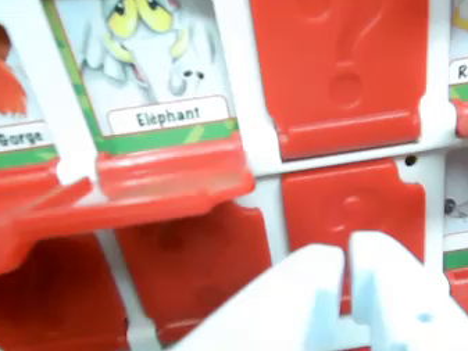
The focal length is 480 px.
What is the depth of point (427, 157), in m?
0.10
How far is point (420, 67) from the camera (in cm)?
8.3
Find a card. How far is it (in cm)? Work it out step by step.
Pixel: (140, 45)
Endpoints: (67, 67), (218, 40)
Apparent size = sqrt((218 - 67)^2 + (67 - 40)^2) = 153 px
True size ≈ 2.6 cm
Distance from the camera = focal length * true size / apparent size = 480 * 2.6 / 153 = 8.2 cm
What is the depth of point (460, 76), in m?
0.09
